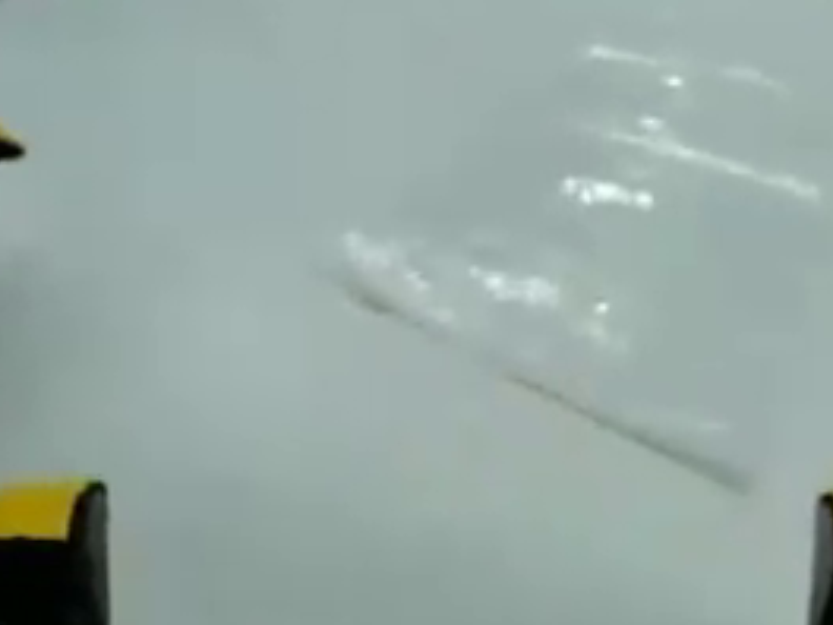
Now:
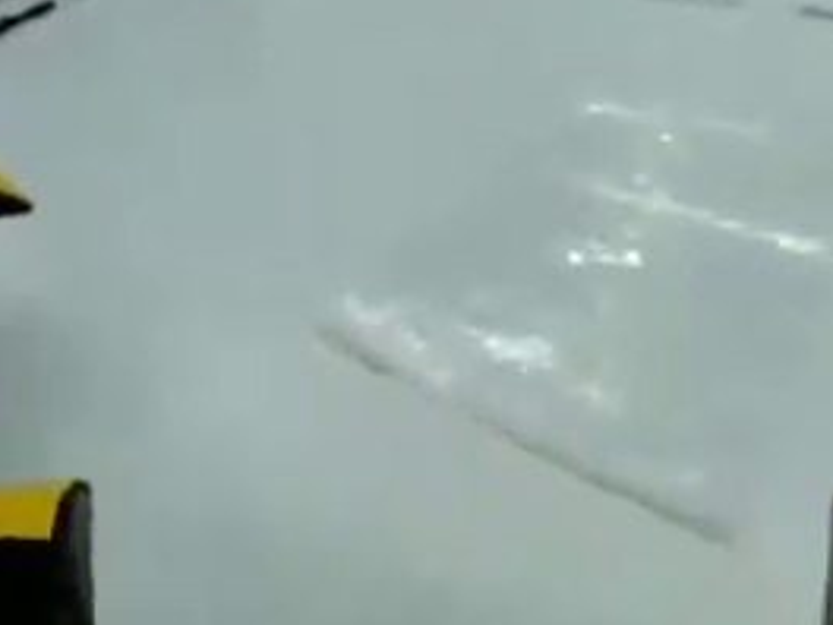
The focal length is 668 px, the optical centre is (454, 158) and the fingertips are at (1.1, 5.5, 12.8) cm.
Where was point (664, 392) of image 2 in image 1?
[672, 333]
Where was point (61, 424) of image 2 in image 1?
[58, 370]
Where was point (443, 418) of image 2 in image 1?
[447, 359]
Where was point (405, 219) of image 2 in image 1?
[407, 159]
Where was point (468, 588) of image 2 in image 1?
[472, 537]
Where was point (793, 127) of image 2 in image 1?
[801, 80]
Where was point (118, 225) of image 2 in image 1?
[116, 171]
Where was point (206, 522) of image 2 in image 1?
[205, 471]
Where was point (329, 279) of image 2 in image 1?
[330, 219]
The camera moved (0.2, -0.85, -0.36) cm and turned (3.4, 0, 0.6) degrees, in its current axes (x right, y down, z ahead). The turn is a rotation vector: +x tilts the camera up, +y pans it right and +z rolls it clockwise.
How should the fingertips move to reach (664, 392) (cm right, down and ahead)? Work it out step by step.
Match in image 1: (672, 333)
Lens distortion: too large to triangulate
Estimated depth ~ 19.4 cm
Right of the camera ~ 6.6 cm
Down from the camera ~ 7.4 cm
From the fingertips = (right, down, depth) - fingertips = (6.6, 7.4, 19.4) - (1.1, 5.5, 12.8) = (5.5, 1.9, 6.6) cm
Between the fingers? no
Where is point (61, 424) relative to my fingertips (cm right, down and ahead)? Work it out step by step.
Match in image 1: (58, 370)
Lens distortion: too large to triangulate
Estimated depth ~ 21.1 cm
Right of the camera ~ -15.2 cm
Down from the camera ~ 10.3 cm
From the fingertips = (right, down, depth) - fingertips = (-15.2, 10.3, 21.1) - (1.1, 5.5, 12.8) = (-16.3, 4.8, 8.3) cm
Between the fingers? no
